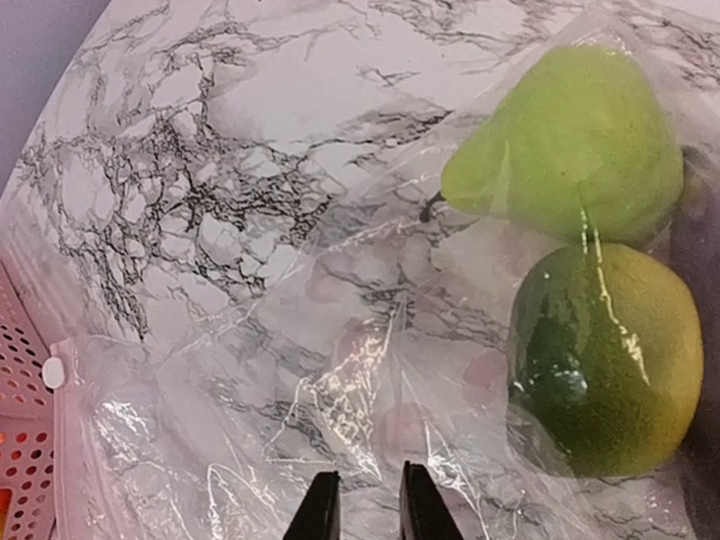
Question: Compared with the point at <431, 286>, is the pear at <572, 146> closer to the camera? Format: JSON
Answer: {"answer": true}

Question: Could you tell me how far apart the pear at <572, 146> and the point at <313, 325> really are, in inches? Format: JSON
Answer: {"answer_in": 5.4}

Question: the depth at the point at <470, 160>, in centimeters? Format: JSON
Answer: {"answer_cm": 15.2}

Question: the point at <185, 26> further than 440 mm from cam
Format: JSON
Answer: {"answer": false}

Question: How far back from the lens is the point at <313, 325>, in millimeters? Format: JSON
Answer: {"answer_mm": 208}

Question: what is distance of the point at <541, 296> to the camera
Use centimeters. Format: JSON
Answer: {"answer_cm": 11.5}

